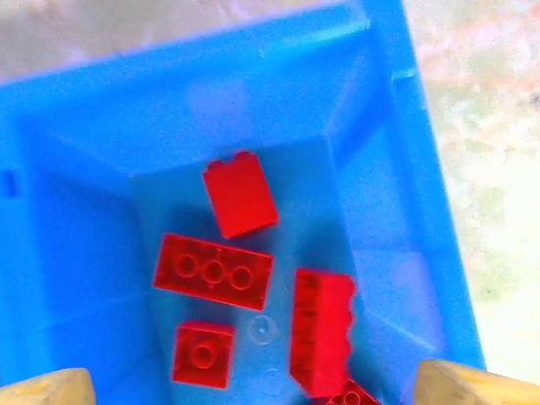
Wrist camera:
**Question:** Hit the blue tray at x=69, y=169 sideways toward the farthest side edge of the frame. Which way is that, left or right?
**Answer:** Right

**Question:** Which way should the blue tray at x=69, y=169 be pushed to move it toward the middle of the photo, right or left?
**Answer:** Right

